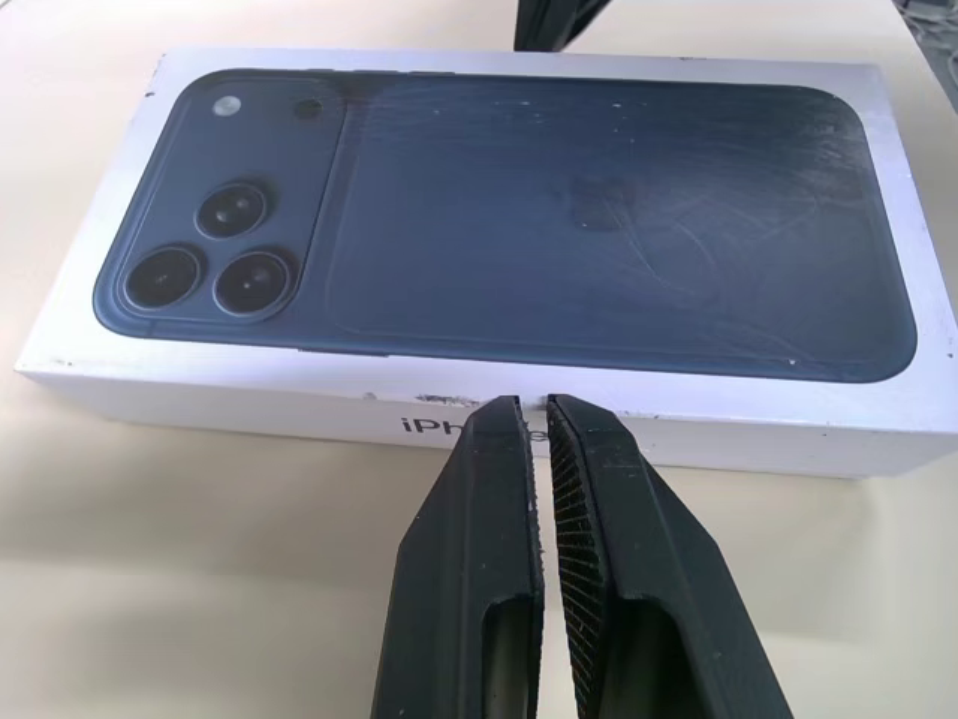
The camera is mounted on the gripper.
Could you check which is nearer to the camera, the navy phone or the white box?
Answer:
The white box.
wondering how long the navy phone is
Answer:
~164mm.
